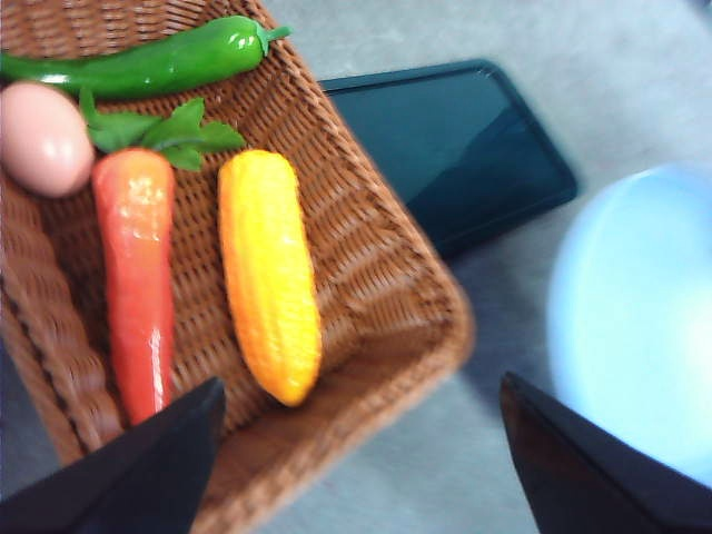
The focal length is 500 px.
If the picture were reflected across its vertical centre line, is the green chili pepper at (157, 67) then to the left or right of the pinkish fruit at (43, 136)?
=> left
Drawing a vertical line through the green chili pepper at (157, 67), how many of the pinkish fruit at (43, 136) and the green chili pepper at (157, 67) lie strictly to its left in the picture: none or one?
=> one
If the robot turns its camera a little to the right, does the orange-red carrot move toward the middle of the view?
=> no
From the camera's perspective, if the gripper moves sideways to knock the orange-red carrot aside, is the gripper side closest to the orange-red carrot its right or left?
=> left
